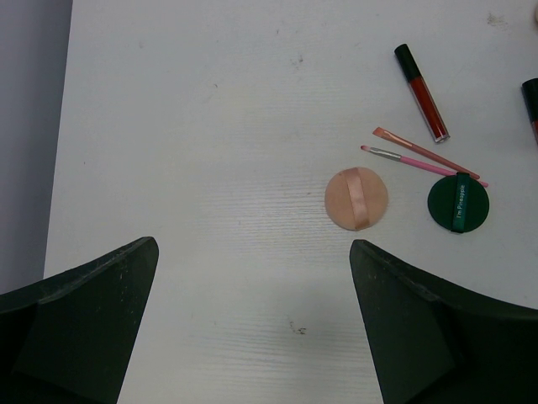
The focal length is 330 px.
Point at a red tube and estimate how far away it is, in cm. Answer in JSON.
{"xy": [421, 93], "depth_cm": 31.0}
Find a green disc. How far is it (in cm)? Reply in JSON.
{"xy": [458, 201], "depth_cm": 28.9}
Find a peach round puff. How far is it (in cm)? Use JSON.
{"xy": [356, 198], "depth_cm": 30.3}
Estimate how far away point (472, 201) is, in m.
0.29
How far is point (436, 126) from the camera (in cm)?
30.3
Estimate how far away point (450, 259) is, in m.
0.29
